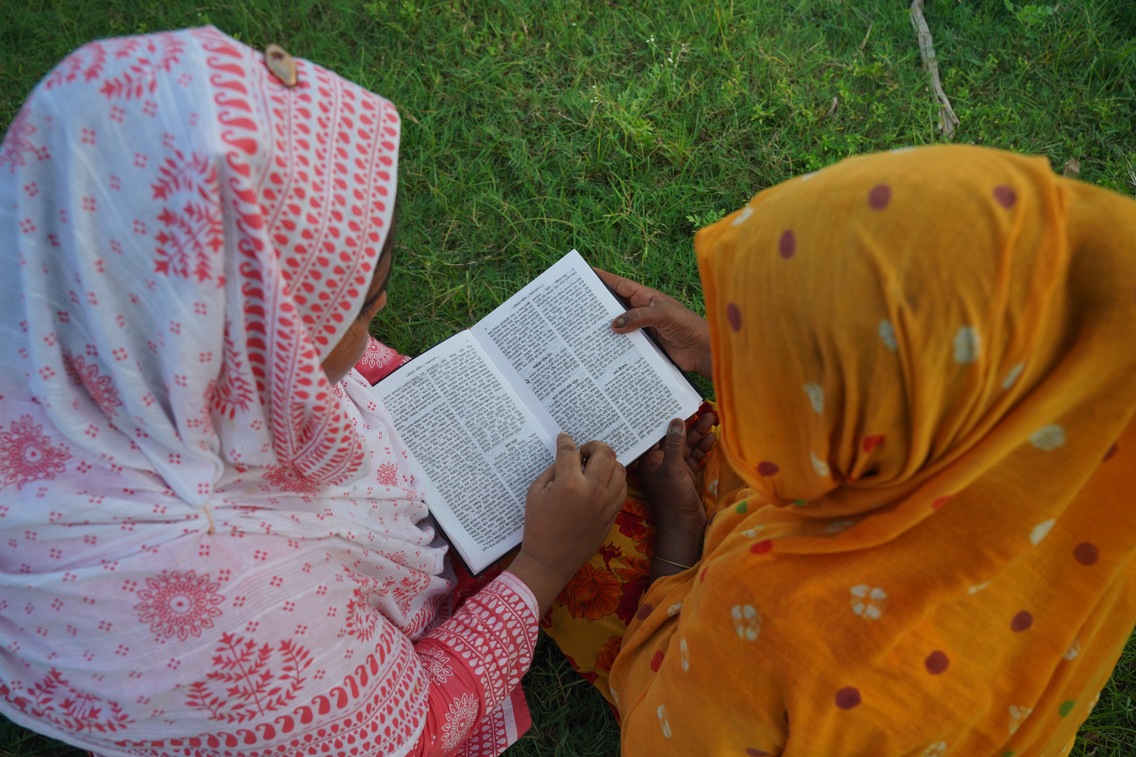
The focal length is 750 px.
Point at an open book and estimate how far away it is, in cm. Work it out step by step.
Pixel: (527, 402)
Edge pixels: (416, 486), (639, 331)
Size in pixels = √((639 - 416)² + (486 - 331)²) = 272 px
Physical size ≈ 24.0 cm
Distance = focal length × physical size / size in pixels = 750 × 24.0 / 272 = 66.2 cm
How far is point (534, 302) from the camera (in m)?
0.686
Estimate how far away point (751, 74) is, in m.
0.919
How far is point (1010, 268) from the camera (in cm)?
33.5
